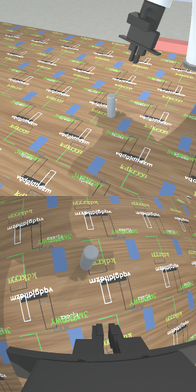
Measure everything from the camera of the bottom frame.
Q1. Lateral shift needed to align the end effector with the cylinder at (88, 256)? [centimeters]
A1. 1.8 centimeters to the left

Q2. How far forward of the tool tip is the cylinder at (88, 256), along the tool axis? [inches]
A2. 3.2 inches

